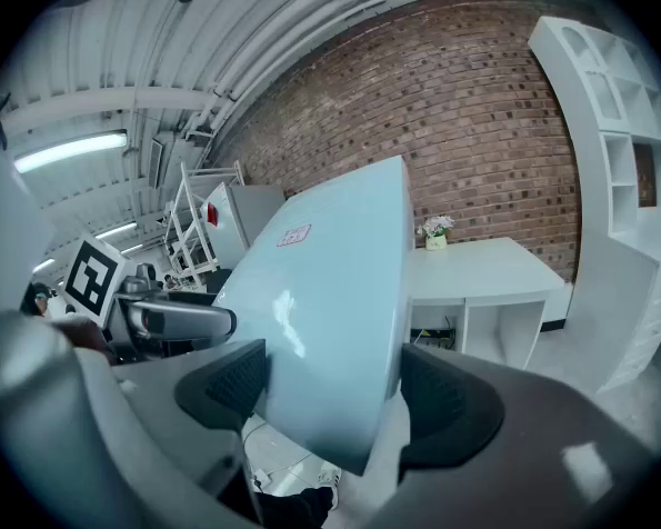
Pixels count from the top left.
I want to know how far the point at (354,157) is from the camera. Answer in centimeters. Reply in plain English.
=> About 101.4 cm from the camera.
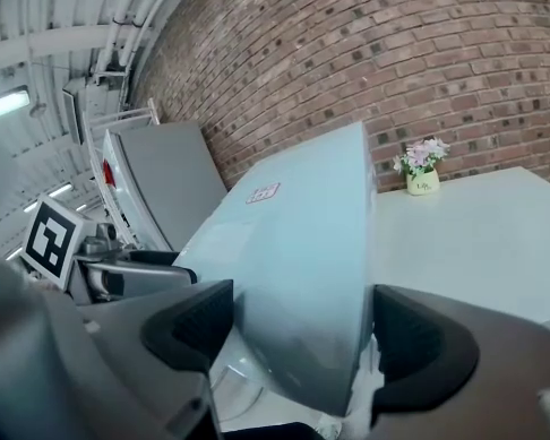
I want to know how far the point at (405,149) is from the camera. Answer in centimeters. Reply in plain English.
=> About 51.0 cm from the camera.
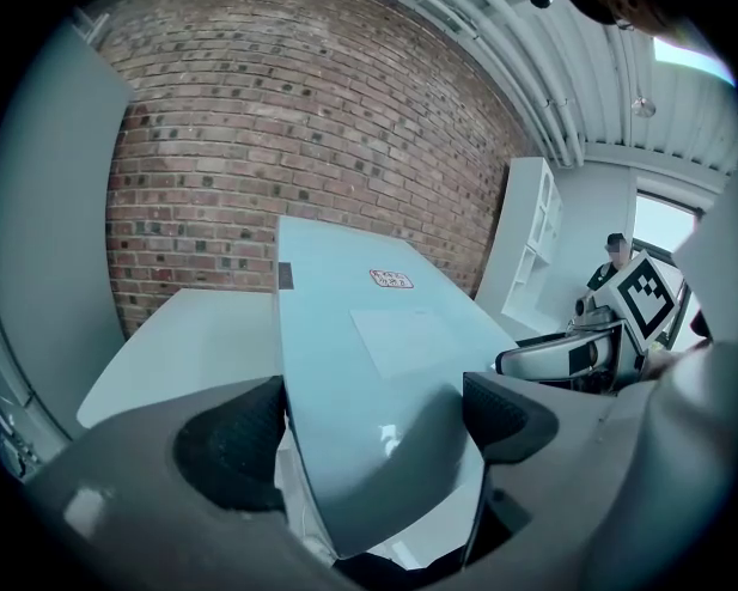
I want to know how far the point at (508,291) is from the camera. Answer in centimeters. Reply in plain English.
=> About 105.9 cm from the camera.
